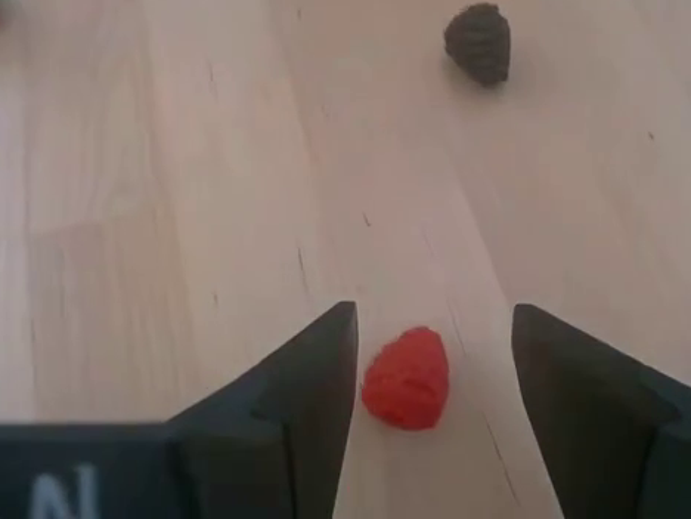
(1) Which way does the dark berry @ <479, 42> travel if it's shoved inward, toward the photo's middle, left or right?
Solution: left
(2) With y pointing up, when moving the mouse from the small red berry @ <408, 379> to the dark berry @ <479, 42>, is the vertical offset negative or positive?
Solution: positive
